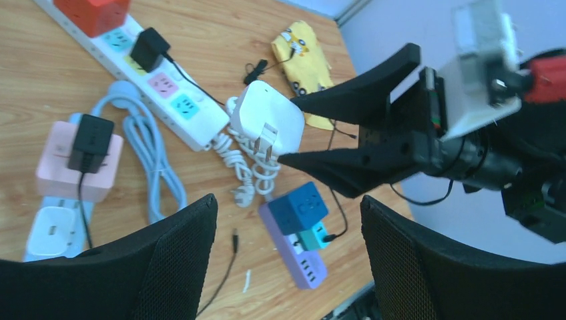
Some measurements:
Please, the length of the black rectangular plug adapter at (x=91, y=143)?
~52 mm
